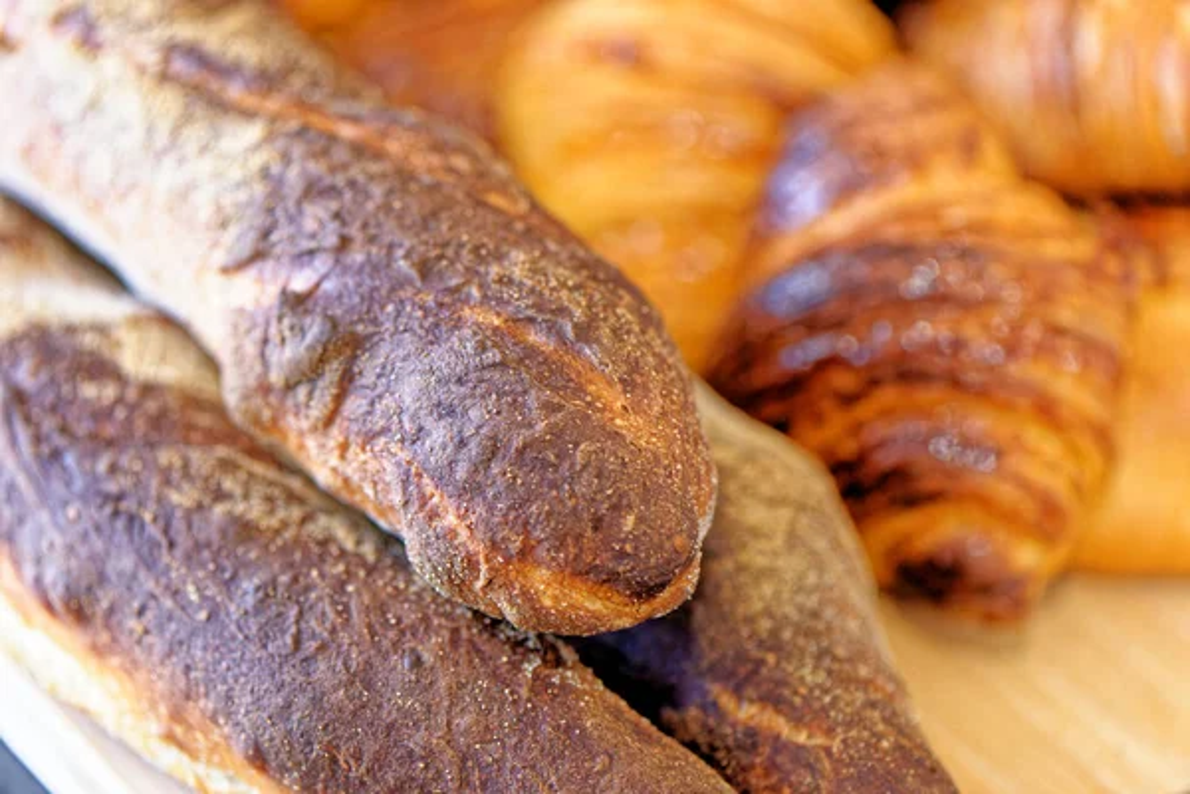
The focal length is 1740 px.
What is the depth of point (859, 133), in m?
0.417
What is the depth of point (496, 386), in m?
0.288
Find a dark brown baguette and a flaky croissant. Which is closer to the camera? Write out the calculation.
Dark brown baguette: pixel (778, 636), depth ~ 32.0 cm
Flaky croissant: pixel (935, 338), depth ~ 39.8 cm
Compare the depths: 32.0 < 39.8
Answer: dark brown baguette
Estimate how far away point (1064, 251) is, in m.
0.411
